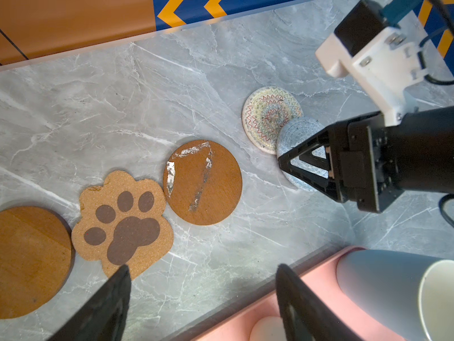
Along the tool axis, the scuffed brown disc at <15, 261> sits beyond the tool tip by 9 cm.
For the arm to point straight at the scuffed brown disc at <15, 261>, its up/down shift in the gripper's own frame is 9 cm down.
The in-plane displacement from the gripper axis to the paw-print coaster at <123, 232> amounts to 10 cm left and 9 cm down.
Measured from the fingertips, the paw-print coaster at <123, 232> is 18 cm away.
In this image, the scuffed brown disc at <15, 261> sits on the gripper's left.
